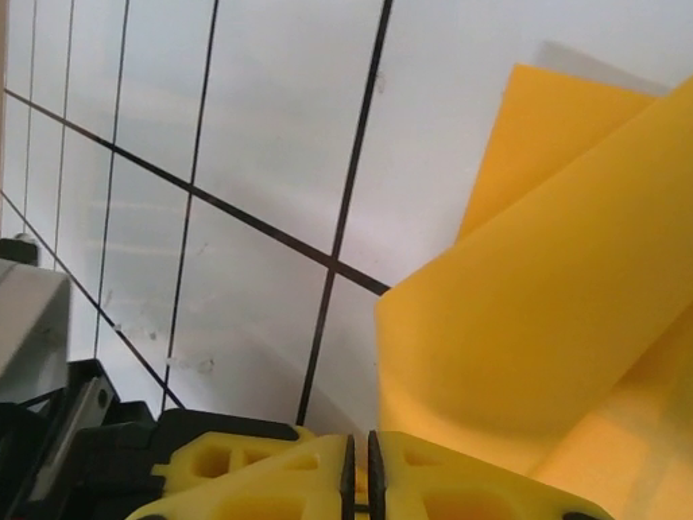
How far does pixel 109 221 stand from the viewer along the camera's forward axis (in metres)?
0.31

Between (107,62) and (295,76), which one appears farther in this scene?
(107,62)

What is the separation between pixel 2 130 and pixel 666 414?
0.61m

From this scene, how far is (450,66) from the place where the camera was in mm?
133

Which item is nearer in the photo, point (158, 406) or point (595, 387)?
point (595, 387)

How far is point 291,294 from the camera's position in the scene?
18.4cm

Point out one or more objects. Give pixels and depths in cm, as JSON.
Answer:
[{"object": "paper", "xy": [595, 286], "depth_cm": 8.9}]

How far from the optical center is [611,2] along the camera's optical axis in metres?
0.10

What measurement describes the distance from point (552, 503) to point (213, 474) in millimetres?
104

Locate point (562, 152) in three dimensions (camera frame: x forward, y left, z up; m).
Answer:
(0.111, -0.045, 0.022)

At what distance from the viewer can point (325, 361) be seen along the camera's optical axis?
6.77 inches

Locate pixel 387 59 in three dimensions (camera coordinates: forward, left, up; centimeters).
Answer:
(14.8, -1.2, 5.6)

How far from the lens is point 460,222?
13.2 centimetres

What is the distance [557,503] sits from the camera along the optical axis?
0.211ft

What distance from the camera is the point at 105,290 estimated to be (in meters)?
0.32

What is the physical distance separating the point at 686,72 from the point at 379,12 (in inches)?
3.30

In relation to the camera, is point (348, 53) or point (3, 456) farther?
point (348, 53)

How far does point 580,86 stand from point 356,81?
0.227 feet
